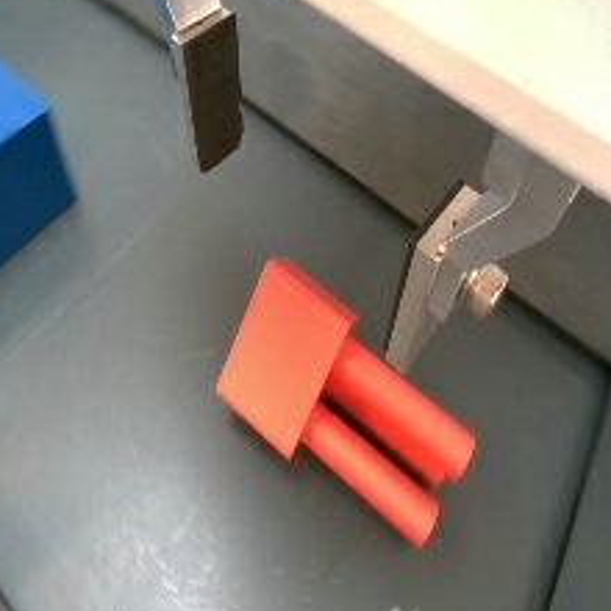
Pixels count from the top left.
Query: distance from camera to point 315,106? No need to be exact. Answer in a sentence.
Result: It's about 30 centimetres away.
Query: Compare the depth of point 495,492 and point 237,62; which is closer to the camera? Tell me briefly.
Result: point 237,62
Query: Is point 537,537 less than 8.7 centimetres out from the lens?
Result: No
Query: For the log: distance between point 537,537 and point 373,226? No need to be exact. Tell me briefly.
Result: Around 16 centimetres, point to point.
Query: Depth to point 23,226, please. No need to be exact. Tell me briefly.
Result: Estimated at 24 centimetres.
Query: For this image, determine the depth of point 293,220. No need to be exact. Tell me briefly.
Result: 28 centimetres.
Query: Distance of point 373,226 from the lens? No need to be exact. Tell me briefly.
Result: Around 28 centimetres.
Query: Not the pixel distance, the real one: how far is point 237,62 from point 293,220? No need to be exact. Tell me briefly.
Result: Around 13 centimetres, point to point.
